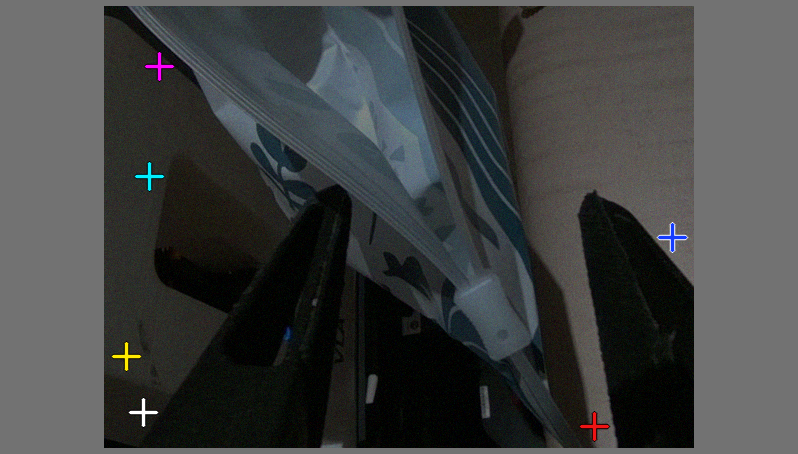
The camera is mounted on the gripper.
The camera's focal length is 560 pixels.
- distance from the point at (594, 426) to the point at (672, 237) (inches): 3.3
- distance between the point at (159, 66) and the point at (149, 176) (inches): 2.1
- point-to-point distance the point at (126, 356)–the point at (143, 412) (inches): 2.0
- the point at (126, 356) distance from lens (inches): 8.2
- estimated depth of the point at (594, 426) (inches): 8.6
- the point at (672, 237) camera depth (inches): 9.0
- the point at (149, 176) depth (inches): 9.2
